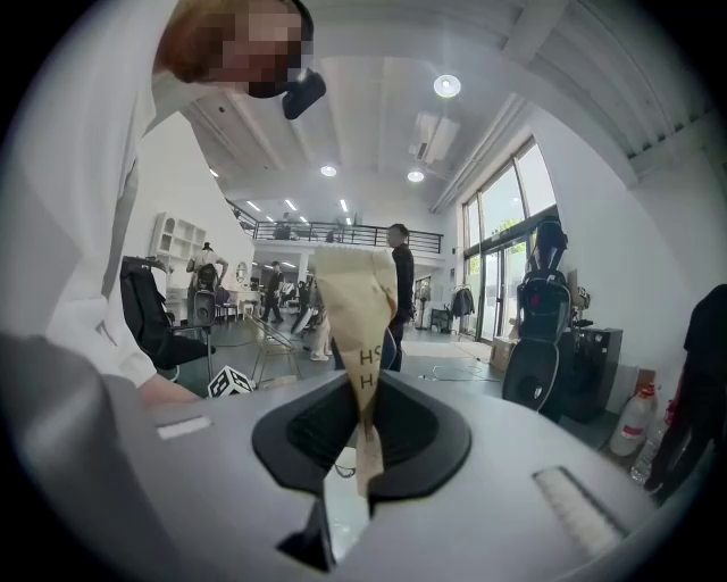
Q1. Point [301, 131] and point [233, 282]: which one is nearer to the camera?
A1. point [233, 282]

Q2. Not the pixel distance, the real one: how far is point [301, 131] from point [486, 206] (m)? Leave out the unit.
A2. 6.1

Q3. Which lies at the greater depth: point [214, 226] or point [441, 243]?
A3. point [441, 243]

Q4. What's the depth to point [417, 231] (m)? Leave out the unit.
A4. 6.2

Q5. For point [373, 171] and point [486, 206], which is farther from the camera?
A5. point [373, 171]

